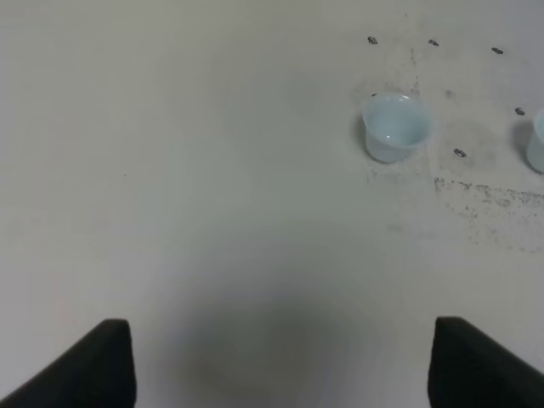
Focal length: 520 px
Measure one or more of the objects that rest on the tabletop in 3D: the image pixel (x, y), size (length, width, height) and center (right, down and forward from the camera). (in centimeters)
- light blue cup: [396, 124]; [6.6, 5.7, 3.6]; [10.5, -6.4, 45.6] cm

